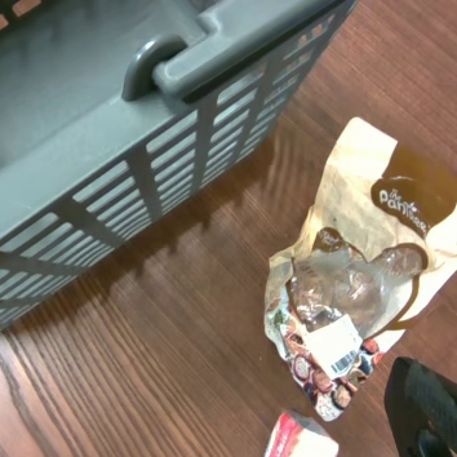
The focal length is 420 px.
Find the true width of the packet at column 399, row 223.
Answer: Approximately 4.8 inches.
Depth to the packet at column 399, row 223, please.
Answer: Approximately 13.1 inches.
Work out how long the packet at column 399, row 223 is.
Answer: Approximately 7.9 inches.
